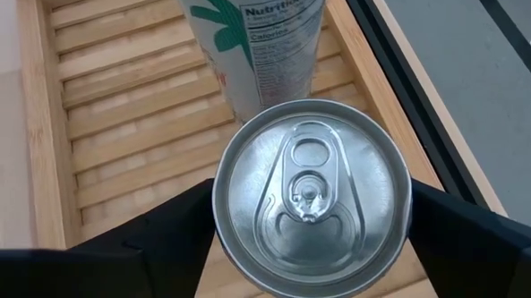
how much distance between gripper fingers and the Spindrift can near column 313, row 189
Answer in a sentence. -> The Spindrift can near column 313, row 189 lies roughly 30 millimetres from the fingertips.
